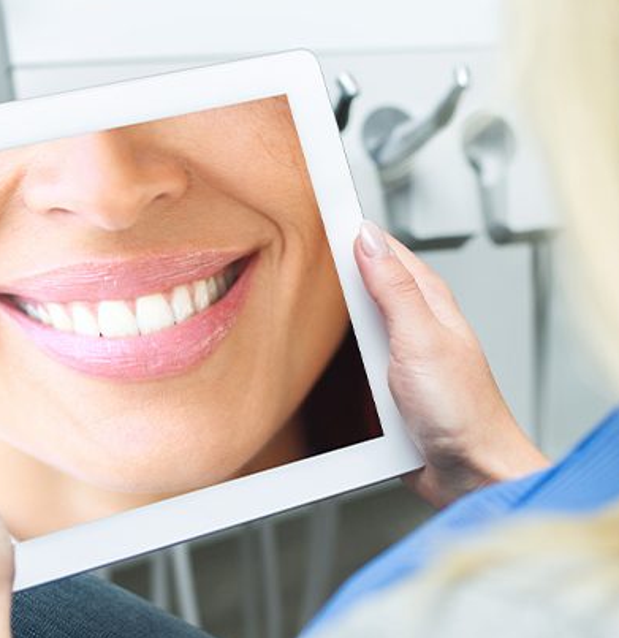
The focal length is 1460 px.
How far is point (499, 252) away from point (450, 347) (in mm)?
664

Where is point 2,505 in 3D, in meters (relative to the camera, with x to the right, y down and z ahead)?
(-0.15, 0.09, 0.70)

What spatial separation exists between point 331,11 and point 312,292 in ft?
1.20

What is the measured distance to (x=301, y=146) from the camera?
80 centimetres

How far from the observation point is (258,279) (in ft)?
2.74

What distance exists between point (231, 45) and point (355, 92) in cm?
18

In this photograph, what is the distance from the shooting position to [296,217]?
818 millimetres

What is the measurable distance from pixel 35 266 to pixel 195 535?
0.57ft

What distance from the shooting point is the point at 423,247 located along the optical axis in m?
1.08

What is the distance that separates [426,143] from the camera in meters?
1.04

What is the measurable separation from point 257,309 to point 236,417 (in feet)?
0.24

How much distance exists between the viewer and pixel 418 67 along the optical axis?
111cm

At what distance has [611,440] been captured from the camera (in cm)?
50

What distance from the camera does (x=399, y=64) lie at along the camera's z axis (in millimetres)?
1109

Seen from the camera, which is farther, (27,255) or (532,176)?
(532,176)

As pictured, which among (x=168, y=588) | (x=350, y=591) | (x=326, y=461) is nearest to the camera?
(x=350, y=591)

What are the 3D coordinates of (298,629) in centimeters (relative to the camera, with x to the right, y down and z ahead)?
(-1, 36, 171)

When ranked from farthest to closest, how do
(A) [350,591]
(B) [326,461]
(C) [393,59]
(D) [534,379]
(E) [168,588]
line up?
(E) [168,588], (D) [534,379], (C) [393,59], (B) [326,461], (A) [350,591]

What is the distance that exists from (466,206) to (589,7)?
2.35ft

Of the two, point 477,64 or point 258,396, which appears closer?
point 258,396

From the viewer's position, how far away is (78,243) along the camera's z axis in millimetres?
791

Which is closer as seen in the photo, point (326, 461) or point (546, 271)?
point (326, 461)

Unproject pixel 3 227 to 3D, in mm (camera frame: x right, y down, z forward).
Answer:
(-162, -49, 770)
